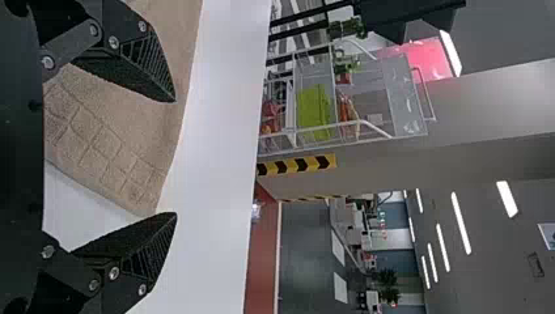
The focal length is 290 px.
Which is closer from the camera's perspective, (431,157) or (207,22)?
(207,22)

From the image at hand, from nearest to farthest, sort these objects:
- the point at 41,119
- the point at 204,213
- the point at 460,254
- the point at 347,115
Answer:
the point at 41,119
the point at 204,213
the point at 347,115
the point at 460,254

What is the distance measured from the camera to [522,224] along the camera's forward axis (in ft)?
10.969

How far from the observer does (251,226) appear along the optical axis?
8.739 ft

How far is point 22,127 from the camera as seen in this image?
0.333 ft

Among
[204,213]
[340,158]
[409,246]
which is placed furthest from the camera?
[409,246]

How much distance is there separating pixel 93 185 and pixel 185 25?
316 millimetres

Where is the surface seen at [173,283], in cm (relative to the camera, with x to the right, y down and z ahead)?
(-15.5, 18.2, 40.4)

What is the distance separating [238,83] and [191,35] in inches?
8.59

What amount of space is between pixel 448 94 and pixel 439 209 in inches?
253.89

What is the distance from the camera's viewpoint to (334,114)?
1.981 metres

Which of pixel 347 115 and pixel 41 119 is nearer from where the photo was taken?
pixel 41 119

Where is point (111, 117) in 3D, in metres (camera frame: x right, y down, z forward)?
(-0.196, -0.045, 0.326)

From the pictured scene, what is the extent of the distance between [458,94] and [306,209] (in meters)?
2.953

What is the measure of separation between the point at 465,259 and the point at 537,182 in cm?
366.0

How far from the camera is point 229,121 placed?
63.4 cm

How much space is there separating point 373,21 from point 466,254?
220.45 inches

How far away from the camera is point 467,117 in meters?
2.195

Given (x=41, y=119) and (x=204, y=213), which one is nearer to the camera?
(x=41, y=119)

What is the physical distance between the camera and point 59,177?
27.4cm

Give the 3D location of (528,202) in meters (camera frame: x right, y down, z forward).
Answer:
(2.750, 0.518, 3.144)

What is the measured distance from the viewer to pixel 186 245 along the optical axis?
1.448ft

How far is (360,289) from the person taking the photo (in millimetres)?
10776
